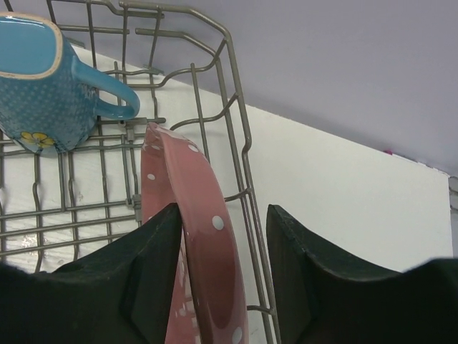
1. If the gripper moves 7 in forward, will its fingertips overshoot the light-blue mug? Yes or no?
yes
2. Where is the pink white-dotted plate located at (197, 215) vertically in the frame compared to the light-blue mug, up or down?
down
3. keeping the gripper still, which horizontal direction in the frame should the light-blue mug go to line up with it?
right
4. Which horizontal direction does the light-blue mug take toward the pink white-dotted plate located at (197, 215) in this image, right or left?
right
